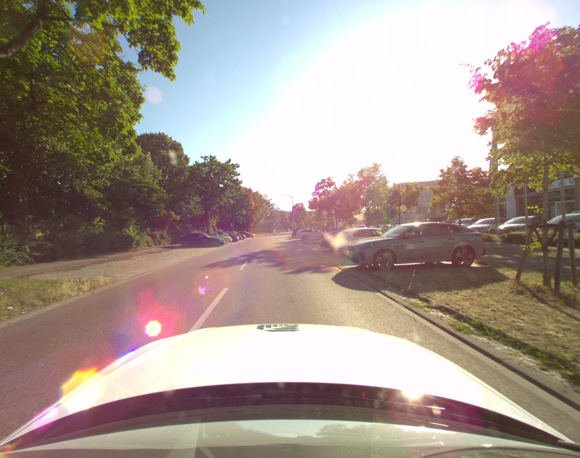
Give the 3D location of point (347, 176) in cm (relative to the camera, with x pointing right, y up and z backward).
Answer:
(645, 582, -2949)

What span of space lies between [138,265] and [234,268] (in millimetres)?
5614

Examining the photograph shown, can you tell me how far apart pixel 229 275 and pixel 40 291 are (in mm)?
5088

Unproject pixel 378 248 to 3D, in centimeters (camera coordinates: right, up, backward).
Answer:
(291, -65, -880)

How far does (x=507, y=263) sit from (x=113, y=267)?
624 inches

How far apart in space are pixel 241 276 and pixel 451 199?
1925 centimetres

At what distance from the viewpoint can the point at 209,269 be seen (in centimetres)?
1009

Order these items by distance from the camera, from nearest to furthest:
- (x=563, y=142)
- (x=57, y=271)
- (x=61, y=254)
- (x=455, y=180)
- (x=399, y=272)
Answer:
1. (x=563, y=142)
2. (x=399, y=272)
3. (x=57, y=271)
4. (x=61, y=254)
5. (x=455, y=180)

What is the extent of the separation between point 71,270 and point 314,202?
1965cm

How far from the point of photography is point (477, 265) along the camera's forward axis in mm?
9254

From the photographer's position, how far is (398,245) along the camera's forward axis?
8.01m

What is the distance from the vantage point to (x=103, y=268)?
11.4 meters

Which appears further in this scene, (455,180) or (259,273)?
(455,180)

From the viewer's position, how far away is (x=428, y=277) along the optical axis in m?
7.27

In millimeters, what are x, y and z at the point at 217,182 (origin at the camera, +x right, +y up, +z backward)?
(-7449, 4682, -25578)

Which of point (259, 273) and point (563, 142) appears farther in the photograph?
point (259, 273)

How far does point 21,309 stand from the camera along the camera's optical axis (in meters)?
5.17

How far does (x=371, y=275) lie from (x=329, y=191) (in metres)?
18.1

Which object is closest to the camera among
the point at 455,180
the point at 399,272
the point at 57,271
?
the point at 399,272

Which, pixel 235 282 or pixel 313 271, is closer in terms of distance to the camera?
pixel 235 282

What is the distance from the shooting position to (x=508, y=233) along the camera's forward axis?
1671cm

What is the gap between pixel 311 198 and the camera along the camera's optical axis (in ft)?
85.7

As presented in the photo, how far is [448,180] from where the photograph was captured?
2115cm
